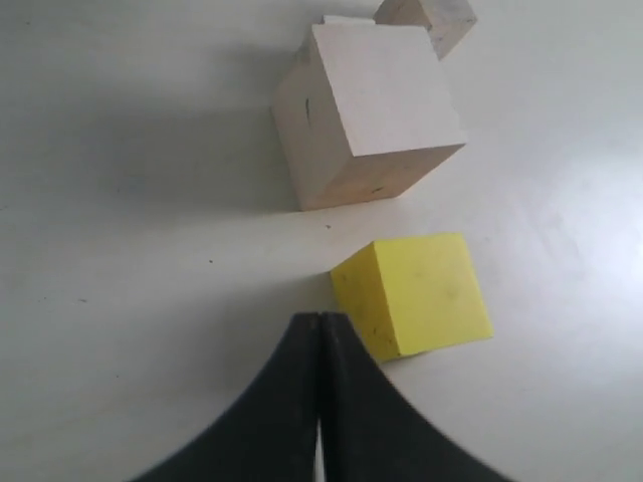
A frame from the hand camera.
Test: the yellow cube near <409, 295> width greater than 10 cm?
no
How wide does the hand have to open to take the large pale wood cube near <367, 119> in cm?
10.9
Need depth of the yellow cube near <409, 295> from the camera. (Unit: cm)
25.7
